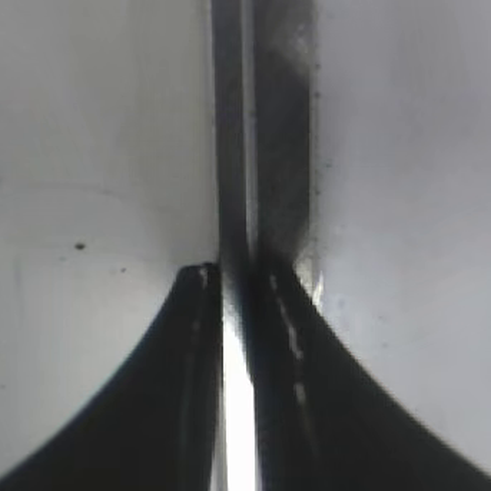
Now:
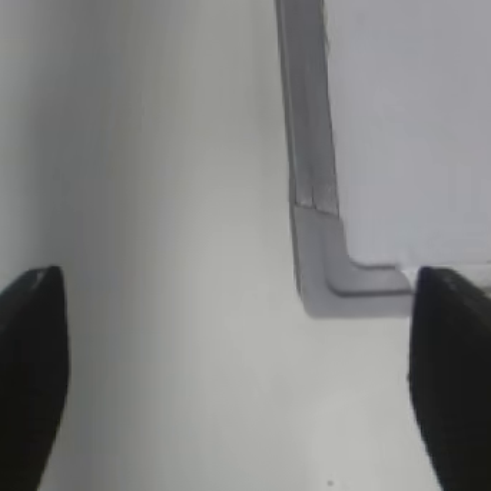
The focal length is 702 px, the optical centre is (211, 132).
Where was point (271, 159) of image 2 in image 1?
out of view
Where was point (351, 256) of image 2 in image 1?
out of view
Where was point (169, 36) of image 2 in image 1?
out of view
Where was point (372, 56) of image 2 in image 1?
out of view
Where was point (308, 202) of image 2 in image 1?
out of view
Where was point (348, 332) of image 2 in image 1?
out of view
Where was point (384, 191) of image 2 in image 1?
out of view
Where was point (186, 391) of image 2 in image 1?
out of view
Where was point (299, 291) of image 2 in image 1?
out of view
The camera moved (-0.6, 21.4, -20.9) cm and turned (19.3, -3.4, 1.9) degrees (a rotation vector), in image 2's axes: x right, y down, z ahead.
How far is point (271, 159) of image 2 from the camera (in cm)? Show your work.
Match in image 1: out of view, so can't triangulate
Estimated depth ~ 30.5 cm
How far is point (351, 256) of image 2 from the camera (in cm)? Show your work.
Match in image 1: out of view, so can't triangulate
Estimated depth ~ 29.9 cm
